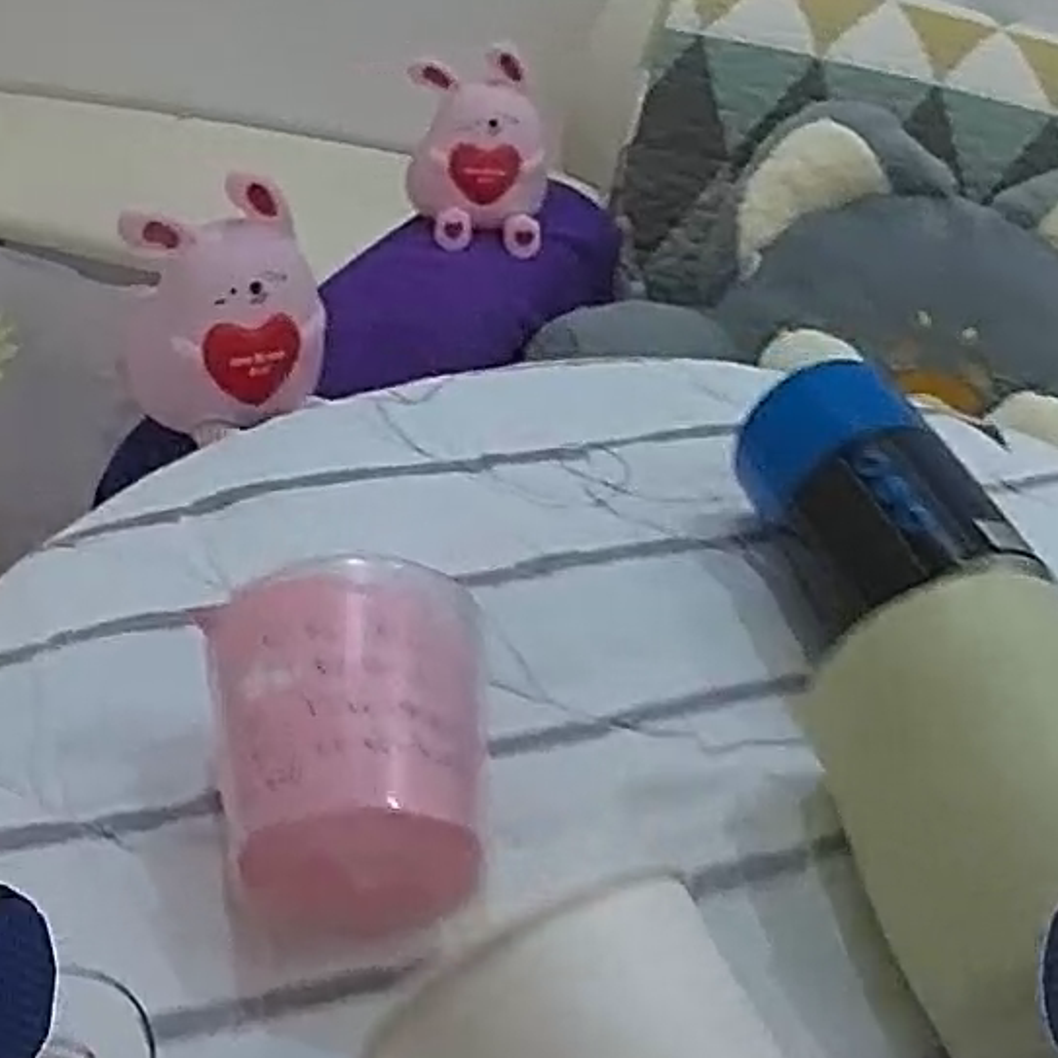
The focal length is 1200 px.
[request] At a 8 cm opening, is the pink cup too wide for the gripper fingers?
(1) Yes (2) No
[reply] 2
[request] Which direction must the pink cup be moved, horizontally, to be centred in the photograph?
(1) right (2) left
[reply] 1
